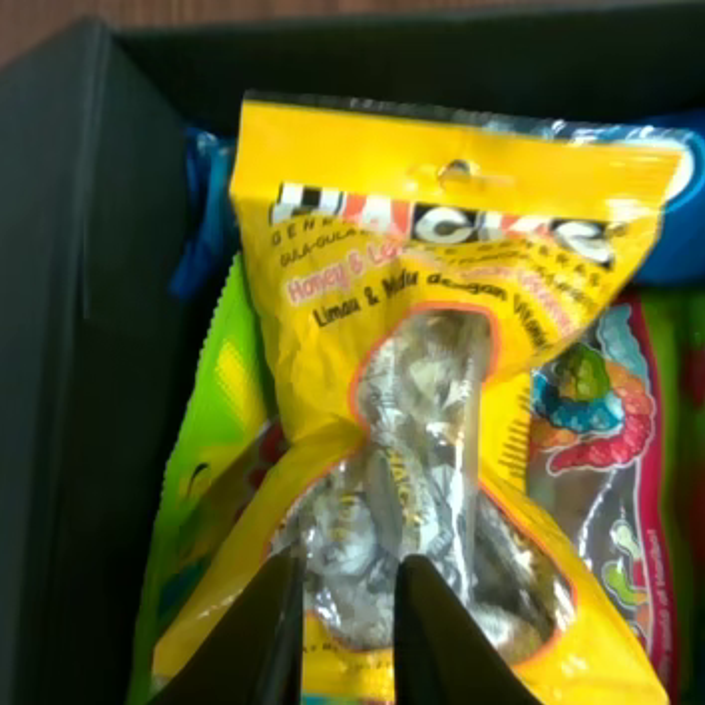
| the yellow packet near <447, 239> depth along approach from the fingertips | 0.090 m |
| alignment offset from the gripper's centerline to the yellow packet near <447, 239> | 0.027 m right; 0.027 m up |
